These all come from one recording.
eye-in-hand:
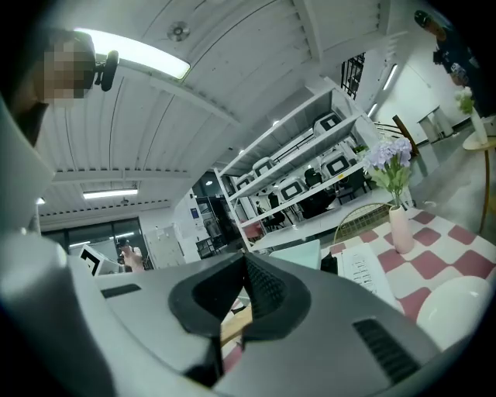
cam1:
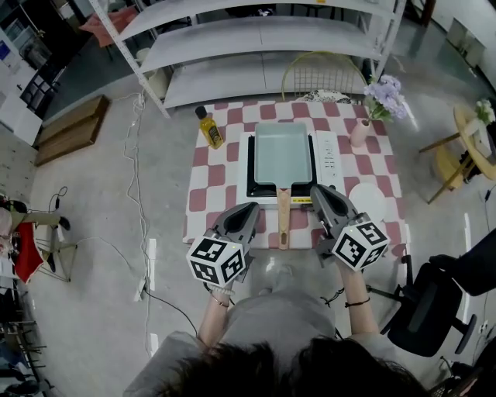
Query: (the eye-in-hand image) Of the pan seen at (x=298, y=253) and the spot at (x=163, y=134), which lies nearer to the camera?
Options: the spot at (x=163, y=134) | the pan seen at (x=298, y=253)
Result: the pan seen at (x=298, y=253)
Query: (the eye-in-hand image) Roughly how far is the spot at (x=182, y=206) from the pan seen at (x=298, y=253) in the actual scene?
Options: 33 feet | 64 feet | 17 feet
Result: 17 feet
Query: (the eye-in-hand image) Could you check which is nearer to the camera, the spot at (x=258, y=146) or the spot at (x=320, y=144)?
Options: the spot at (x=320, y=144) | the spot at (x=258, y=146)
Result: the spot at (x=320, y=144)
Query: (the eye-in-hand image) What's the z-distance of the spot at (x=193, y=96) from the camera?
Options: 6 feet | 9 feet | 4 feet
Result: 4 feet
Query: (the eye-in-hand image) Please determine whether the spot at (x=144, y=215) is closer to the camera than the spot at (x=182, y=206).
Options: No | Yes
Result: Yes
